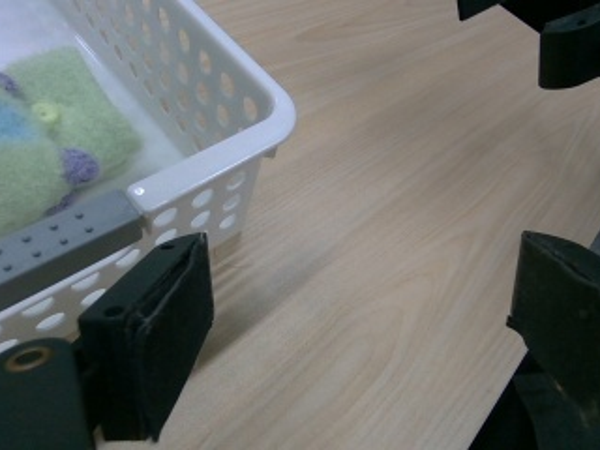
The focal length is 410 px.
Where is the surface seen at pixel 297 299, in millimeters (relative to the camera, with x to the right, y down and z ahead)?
(-1, 35, 195)

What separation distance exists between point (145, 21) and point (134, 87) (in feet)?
0.163

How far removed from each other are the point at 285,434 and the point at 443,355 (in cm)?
8.5

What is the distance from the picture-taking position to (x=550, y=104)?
34.5 cm

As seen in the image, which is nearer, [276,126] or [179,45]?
[276,126]

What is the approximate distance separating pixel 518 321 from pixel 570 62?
106mm

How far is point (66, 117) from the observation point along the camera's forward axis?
0.179 m

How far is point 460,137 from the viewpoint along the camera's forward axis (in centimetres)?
29.1

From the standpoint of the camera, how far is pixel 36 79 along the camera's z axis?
181 millimetres

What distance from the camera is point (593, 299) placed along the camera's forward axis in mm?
66

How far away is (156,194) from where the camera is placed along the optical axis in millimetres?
113

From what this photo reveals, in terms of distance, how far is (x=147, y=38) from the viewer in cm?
19.6

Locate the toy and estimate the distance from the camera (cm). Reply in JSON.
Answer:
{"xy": [10, 158], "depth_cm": 15.1}

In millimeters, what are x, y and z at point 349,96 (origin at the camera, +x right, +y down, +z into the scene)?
(36, -91, 287)

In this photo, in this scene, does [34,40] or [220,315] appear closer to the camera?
[220,315]

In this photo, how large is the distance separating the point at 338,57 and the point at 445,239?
166 millimetres

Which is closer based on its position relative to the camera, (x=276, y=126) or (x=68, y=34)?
(x=276, y=126)

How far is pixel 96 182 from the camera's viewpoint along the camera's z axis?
0.638 ft
